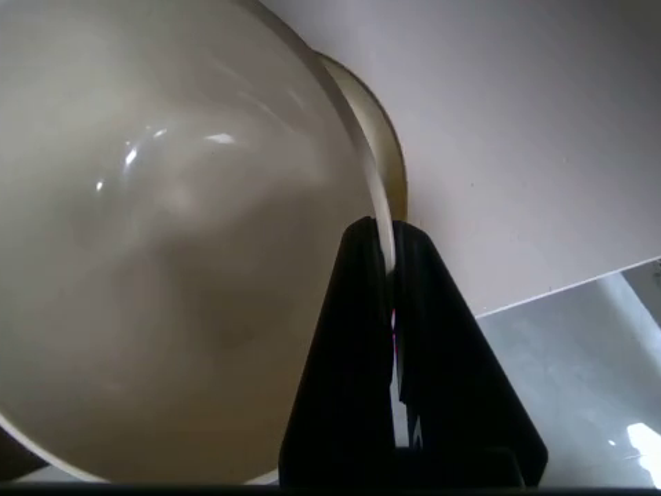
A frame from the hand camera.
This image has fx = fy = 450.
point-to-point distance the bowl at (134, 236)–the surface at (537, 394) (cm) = 52.5
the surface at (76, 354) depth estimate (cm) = 17.6
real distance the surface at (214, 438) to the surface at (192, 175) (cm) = 10.2
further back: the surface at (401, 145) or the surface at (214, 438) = surface at (401, 145)
